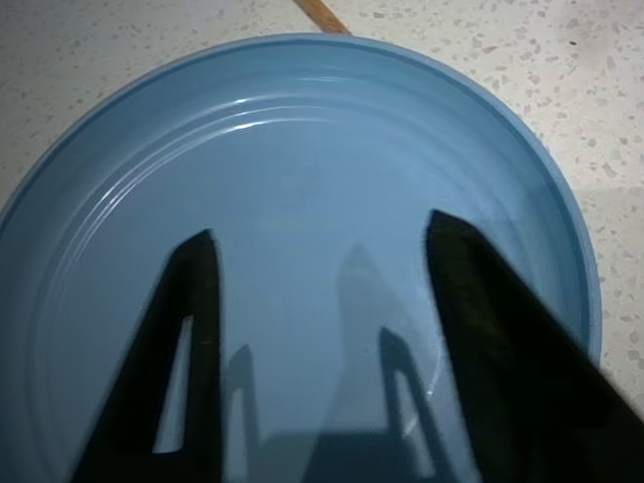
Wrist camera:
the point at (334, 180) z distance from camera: 0.233 m.
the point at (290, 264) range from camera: 0.224 m.
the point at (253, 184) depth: 0.239 m.
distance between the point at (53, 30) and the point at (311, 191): 0.165 m.
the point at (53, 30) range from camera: 0.307 m.
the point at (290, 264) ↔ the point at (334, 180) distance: 0.034 m.
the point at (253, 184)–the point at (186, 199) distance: 0.026 m.
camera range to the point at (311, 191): 0.233 m.
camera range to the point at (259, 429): 0.201 m.
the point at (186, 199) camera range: 0.241 m.
